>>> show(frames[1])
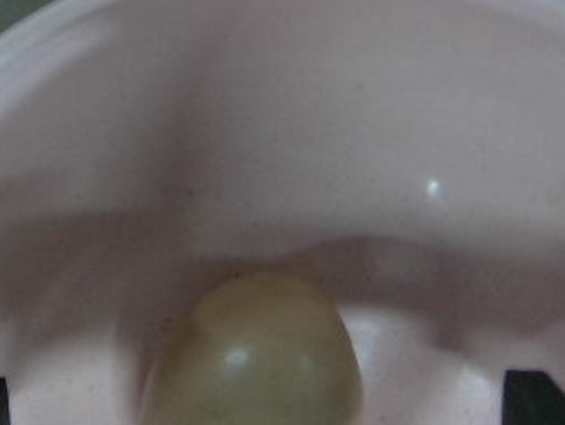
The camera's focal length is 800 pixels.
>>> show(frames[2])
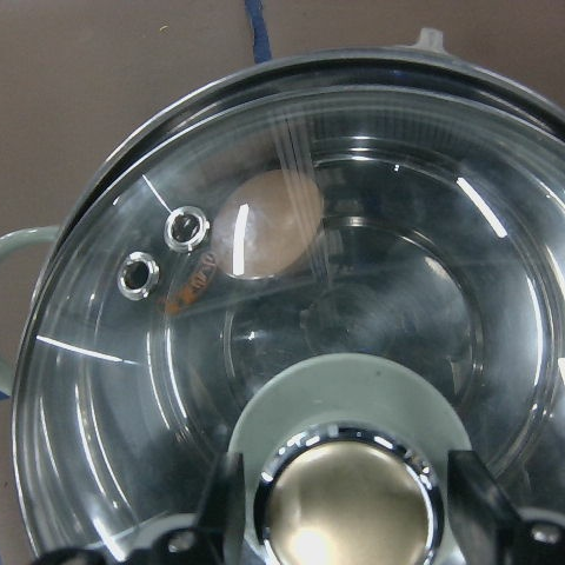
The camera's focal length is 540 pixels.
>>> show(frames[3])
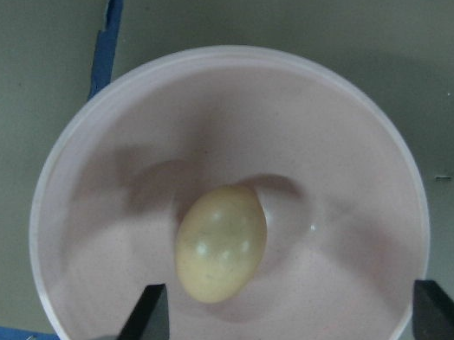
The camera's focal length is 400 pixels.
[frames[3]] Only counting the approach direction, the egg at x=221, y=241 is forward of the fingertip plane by 0.02 meters.
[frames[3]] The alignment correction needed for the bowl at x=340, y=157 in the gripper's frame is 0.03 meters right and 0.05 meters up.
